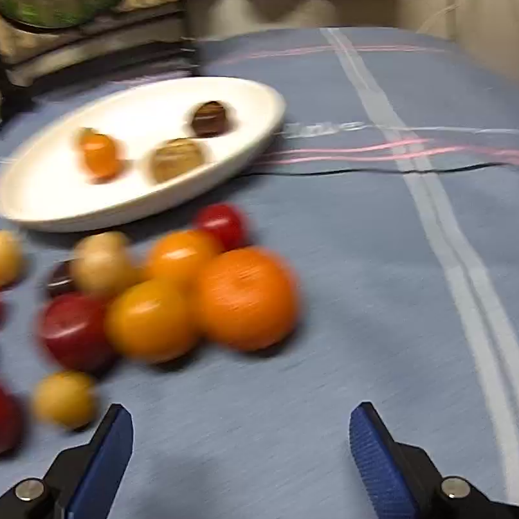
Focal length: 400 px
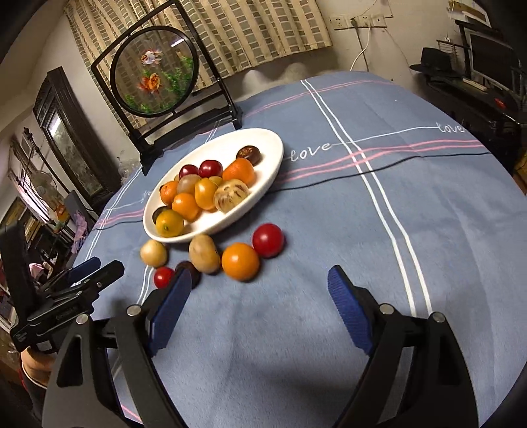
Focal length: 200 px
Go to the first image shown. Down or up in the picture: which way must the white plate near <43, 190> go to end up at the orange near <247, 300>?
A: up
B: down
B
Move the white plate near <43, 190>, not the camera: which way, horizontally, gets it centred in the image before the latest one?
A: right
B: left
A
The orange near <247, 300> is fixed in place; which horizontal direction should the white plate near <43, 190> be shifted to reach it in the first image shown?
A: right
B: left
A
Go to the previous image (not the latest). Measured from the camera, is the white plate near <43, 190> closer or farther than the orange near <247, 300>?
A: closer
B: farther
B
